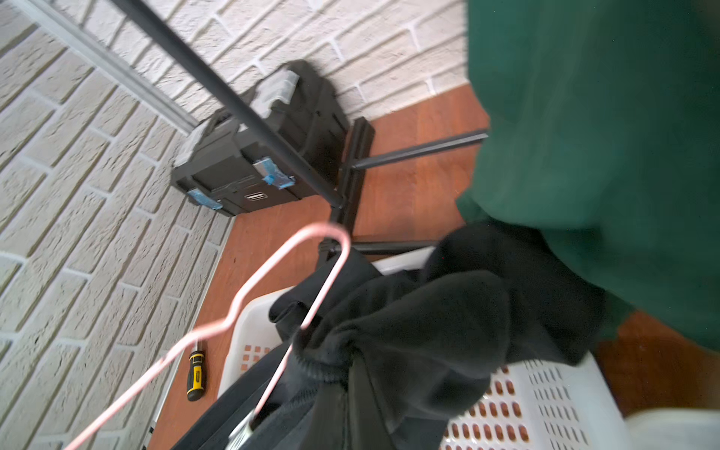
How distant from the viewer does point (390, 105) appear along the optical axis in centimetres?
53.2

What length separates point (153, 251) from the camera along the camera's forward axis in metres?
0.626

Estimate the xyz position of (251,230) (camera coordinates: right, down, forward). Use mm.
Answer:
(-242, 22, 637)

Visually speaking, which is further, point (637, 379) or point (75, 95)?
point (75, 95)

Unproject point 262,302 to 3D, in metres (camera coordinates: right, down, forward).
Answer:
(-0.112, 0.099, 0.333)

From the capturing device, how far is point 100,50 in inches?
22.24

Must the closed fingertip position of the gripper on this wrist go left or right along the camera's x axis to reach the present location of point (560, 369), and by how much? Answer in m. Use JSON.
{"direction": "right", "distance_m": 0.134}

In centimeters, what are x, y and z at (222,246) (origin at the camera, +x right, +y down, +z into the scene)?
(-37.9, 7.2, 77.1)

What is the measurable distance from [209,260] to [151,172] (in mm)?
259

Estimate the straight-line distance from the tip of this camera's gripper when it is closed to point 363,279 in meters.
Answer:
0.158

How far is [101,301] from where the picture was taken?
1.762 ft

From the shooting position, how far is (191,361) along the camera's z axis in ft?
1.635

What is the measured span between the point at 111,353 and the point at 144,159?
41.7 cm

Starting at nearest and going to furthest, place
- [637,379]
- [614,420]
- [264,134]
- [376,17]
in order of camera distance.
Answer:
[614,420]
[637,379]
[264,134]
[376,17]

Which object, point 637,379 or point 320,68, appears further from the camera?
point 320,68

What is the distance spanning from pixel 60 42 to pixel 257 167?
20.16 inches

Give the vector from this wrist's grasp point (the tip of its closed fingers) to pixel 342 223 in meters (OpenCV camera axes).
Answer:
(-0.008, -0.046, 0.333)

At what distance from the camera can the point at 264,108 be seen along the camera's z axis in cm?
43.0

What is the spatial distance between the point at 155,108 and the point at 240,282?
19.08 inches

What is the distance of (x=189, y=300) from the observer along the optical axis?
0.679 metres

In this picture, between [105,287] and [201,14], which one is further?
[105,287]

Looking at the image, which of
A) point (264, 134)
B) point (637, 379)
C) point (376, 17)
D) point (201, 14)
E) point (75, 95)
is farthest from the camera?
point (75, 95)

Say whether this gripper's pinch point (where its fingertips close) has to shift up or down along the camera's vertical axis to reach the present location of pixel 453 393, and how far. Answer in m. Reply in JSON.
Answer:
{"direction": "down", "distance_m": 0.020}

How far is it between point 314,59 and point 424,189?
32.6 cm

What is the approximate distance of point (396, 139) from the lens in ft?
1.589

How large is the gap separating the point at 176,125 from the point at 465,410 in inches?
33.41

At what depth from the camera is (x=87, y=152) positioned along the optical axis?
1.794 feet
